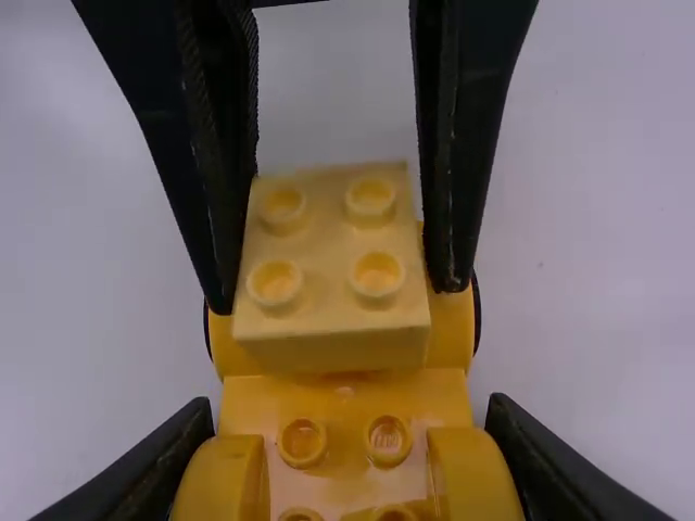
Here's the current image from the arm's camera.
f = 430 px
Let me know the depth of pixel [350, 379].
Options: 14.7 cm | 24.7 cm | 8.8 cm | 5.2 cm

8.8 cm

How far back from pixel [286, 455] is pixel [344, 145] along the optical axis?
Options: 4.0 cm | 2.0 cm | 16.7 cm | 8.2 cm

8.2 cm

I need to know: is pixel [535, 30] over 9.7 cm from the camera?
Options: No | Yes

Yes

Which is the far one, pixel [430, 191] or pixel [412, 154]?
Options: pixel [412, 154] | pixel [430, 191]

pixel [412, 154]

What depth does the camera see pixel [326, 342] at?
Options: 7.5 cm | 4.6 cm

7.5 cm

